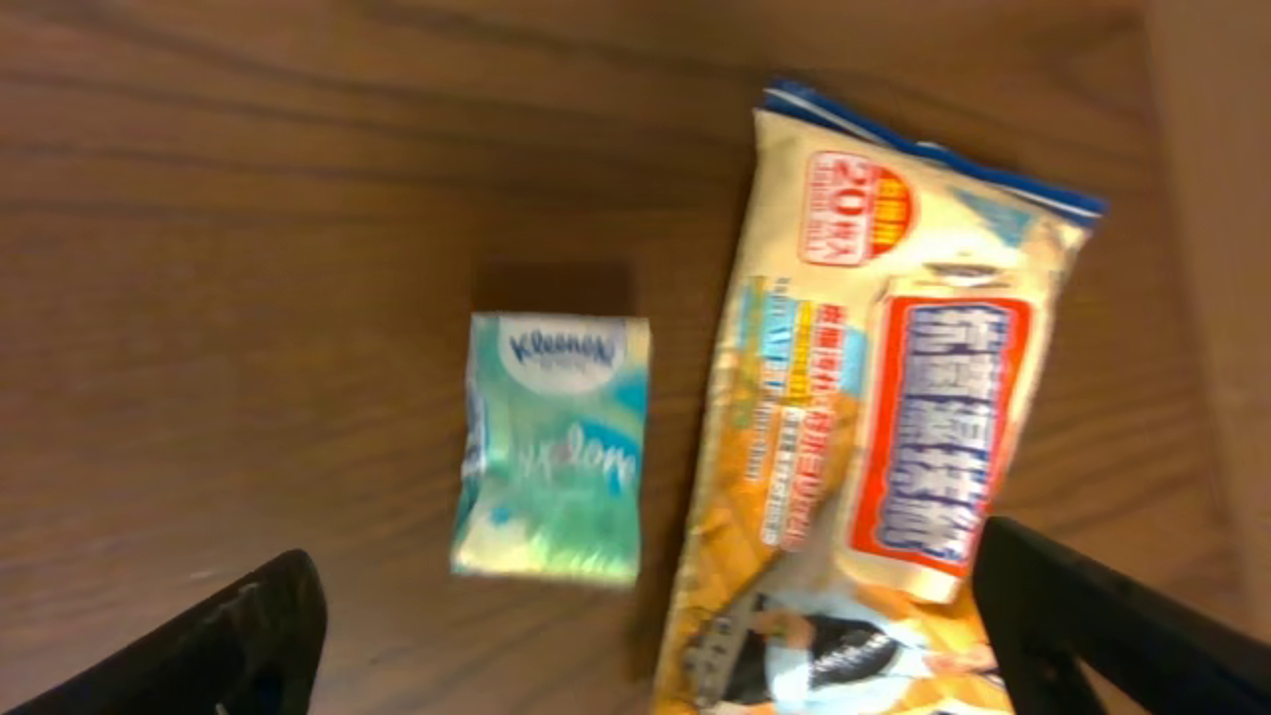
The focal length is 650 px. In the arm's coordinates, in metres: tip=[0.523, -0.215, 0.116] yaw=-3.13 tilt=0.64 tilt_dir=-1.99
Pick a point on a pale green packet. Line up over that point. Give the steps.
Pale green packet: at (559, 366)
Where the gripper would land: (532, 523)
Gap right in the image ≈ 0.007 m
Gap up in the image ≈ 0.044 m
Image right, in the arm's axes = (cos(yaw), sin(yaw)) = (cos(-3.13), sin(-3.13)) = (-1.000, -0.012)
Image up, in the arm's axes = (-sin(yaw), cos(yaw)) = (0.012, -1.000)
Move = gap right × image right + gap up × image up = 0.007 × (-1.000, -0.012) + 0.044 × (0.012, -1.000) = (-0.006, -0.044) m
Target = tip + move = (0.523, -0.215) + (-0.006, -0.044) = (0.517, -0.259) m
Distance to move = √((-0.006)² + (-0.044)²) = 0.044 m
Lined up already (within 0.02 m)? 0.044 ≥ 0.02, so no
